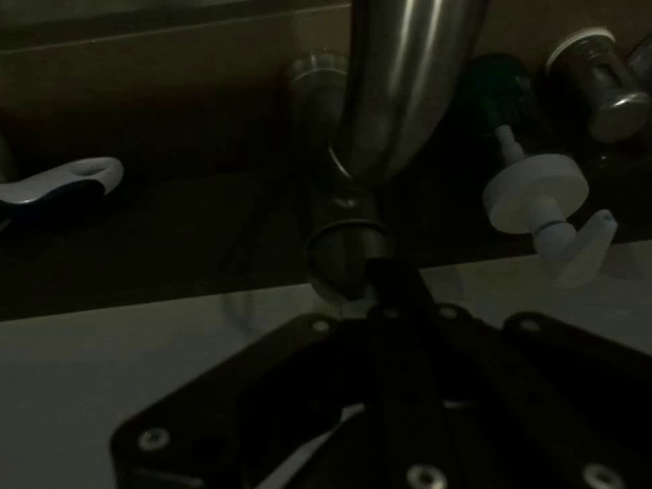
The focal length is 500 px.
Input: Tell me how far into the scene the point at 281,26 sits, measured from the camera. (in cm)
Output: Somewhere near 31.3 centimetres.
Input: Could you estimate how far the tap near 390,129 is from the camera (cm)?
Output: Roughly 15.3 centimetres from the viewpoint.
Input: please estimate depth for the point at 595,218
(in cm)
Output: 24.8 centimetres.
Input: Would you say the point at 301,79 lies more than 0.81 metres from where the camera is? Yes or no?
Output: no
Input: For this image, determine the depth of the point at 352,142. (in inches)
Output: 6.8 inches, roughly.
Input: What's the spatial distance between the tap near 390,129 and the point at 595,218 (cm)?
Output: Close to 14.8 centimetres.
